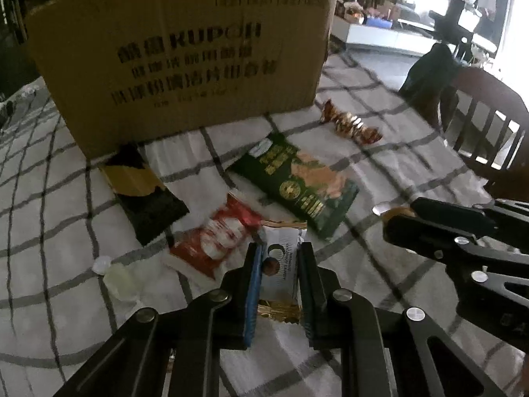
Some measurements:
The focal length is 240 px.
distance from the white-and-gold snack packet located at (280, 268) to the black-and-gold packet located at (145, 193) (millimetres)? 105 mm
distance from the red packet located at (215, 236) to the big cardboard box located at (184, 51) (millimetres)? 125 mm
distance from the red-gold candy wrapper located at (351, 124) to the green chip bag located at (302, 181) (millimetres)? 81 mm
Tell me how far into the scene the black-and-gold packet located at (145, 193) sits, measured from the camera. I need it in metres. 0.149 m
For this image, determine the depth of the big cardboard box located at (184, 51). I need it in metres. 0.138 m
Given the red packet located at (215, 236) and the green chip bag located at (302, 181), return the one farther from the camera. the green chip bag
